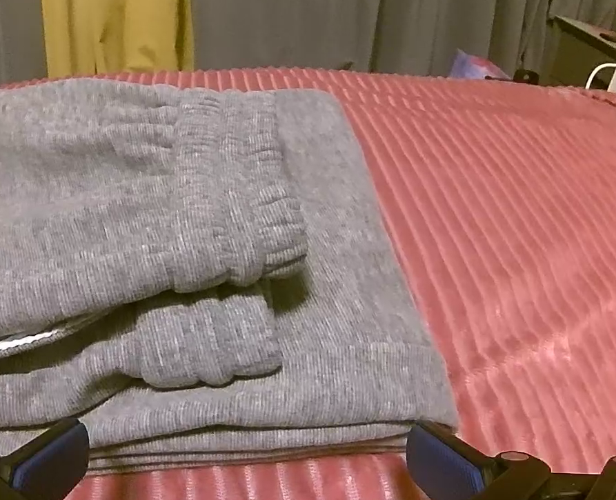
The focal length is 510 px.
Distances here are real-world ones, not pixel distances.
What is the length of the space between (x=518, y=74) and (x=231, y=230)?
156.4cm

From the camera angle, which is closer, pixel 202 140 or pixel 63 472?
pixel 63 472

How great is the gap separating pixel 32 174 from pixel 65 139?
2.3 cm

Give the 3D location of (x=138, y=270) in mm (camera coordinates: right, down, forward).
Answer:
(-56, 6, 161)

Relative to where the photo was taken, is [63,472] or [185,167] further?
[185,167]

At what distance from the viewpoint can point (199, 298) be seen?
17.2 centimetres

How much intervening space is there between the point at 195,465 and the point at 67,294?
7.5 centimetres

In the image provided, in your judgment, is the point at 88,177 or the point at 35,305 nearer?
the point at 35,305

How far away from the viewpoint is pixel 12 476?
0.074m

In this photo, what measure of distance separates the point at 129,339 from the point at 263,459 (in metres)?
0.064

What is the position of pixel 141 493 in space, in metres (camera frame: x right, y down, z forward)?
(-0.056, 0.084, 0.154)

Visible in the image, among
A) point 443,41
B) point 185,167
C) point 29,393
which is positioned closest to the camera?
point 29,393

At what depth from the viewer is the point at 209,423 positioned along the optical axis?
0.159m

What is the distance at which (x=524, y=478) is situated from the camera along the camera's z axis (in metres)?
0.078

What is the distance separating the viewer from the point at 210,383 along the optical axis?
164 mm

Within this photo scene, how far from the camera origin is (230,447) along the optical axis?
0.163 metres

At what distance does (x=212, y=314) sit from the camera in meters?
0.170

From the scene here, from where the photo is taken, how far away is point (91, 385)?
0.507ft

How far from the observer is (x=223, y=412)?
0.160 m

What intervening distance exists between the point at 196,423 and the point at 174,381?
0.016 metres

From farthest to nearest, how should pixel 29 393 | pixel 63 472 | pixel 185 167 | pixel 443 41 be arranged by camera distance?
1. pixel 443 41
2. pixel 185 167
3. pixel 29 393
4. pixel 63 472

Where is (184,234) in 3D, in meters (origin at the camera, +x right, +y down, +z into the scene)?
(-0.043, -0.006, 0.172)

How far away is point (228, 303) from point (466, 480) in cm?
10.5
